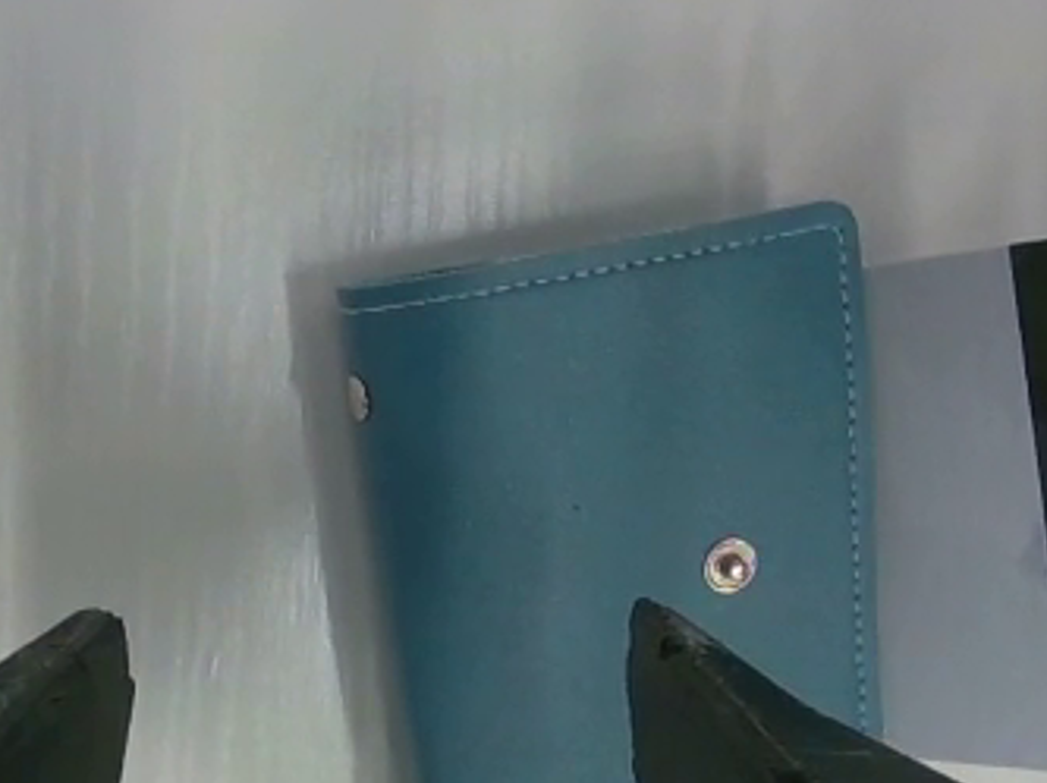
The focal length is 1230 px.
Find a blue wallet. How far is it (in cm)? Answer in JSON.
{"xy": [605, 426], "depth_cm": 17.9}
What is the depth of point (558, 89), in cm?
18.7
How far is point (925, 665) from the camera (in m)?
0.20
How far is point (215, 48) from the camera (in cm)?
16.9
